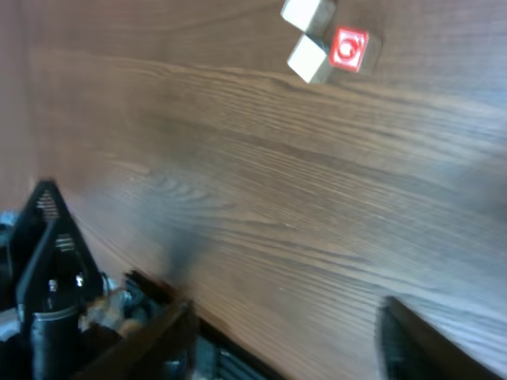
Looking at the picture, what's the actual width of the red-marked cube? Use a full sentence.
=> The real width of the red-marked cube is roughly 4.0 cm.
